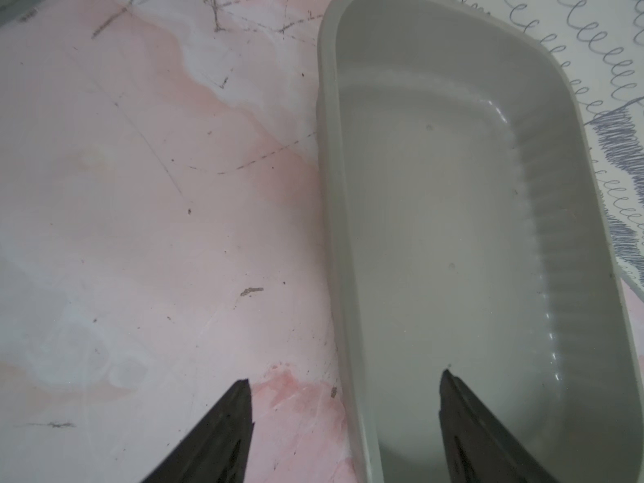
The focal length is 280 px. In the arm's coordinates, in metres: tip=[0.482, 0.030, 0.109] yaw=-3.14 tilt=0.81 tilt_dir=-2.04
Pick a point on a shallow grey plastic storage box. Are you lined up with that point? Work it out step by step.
Shallow grey plastic storage box: pixel (474, 283)
Going straight down, the gripper lands at: (285, 356)
Offset right in the picture ≈ 0.169 m
Offset up in the picture ≈ 0.048 m
Picture right, in the arm's axes = (cos(yaw), sin(yaw)) = (cos(-3.14), sin(-3.14)) = (-1.000, -0.002)
Picture up, in the arm's axes = (-sin(yaw), cos(yaw)) = (0.002, -1.000)
Move = offset right * picture right + offset up * picture up = 0.169 * (-1.000, -0.002) + 0.048 * (0.002, -1.000) = (-0.169, -0.048) m
New position = tip + move = (0.482, 0.030) + (-0.169, -0.048) = (0.313, -0.018) m
Distance to move = sqrt((-0.169)^2 + (-0.048)^2) = 0.176 m
Lined up (within 0.02 m)? 0.176 >= 0.02, so no
